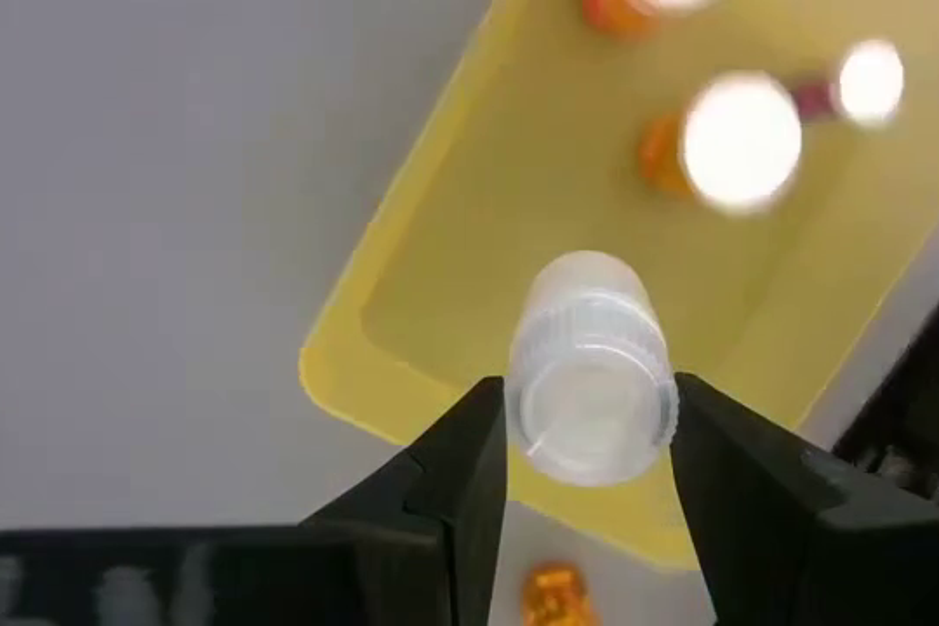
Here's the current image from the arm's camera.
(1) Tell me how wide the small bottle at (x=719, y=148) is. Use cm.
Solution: about 4.7cm
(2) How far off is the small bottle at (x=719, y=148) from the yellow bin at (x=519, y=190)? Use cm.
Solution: about 9.5cm
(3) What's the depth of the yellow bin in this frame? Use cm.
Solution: about 26.1cm
